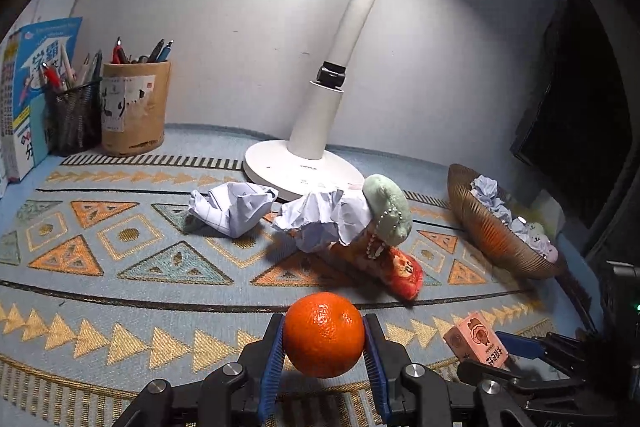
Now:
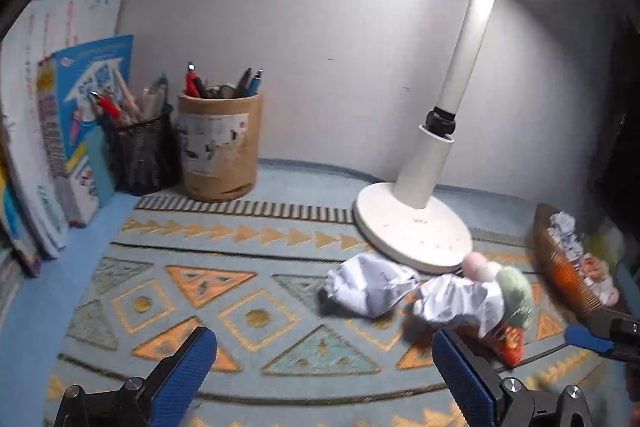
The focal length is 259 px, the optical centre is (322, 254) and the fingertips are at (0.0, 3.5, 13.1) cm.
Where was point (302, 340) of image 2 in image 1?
[160, 252]
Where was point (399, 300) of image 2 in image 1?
[256, 216]
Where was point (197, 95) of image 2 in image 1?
[118, 62]
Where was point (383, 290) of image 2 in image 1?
[237, 202]
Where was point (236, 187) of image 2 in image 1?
[141, 142]
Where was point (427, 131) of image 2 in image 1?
[316, 84]
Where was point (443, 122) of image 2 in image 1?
[332, 74]
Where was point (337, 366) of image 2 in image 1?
[187, 275]
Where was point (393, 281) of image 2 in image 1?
[247, 194]
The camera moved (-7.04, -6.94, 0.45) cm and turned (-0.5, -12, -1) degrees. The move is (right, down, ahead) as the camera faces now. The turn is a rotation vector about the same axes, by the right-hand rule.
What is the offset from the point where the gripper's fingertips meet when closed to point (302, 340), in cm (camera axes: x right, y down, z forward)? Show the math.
Match in image 1: (160, 252)
Lens distortion: noticeable, but triangulation still works here
With the camera's turn undone = (160, 252) rotated by (0.5, 12, 1) degrees = (228, 248)
Disparity in y = 248 − 340 = -92 px
Pixels from centre = 248 − 254 = -6 px
Depth = (focal length × move down − pixels from centre × move ahead) / disparity = (259 × (-6.94) − (-6) × 0.45) / (-92) = (-1797.46 − (-2.7)) / (-92) = -1794.76 / (-92) = 19.5 cm
Right of the camera ≈ -1.6 cm
Down from the camera ≈ 6.8 cm
Offset = (right, down, depth) − fingertips = (-1.6, 6.8, 19.5) − (0.0, 3.5, 13.1) = (-1.6, 3.3, 6.4) cm
Between the fingers? no
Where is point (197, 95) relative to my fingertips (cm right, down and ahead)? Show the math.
Match in image 1: (118, 62)
Lens distortion: too large to triangulate
Depth by eye ≈ 21.0 cm
Right of the camera ≈ -13.1 cm
Down from the camera ≈ -16.7 cm
Offset = (right, down, depth) − fingertips = (-13.1, -16.7, 21.0) − (0.0, 3.5, 13.1) = (-13.1, -20.2, 7.9) cm
Between the fingers? no
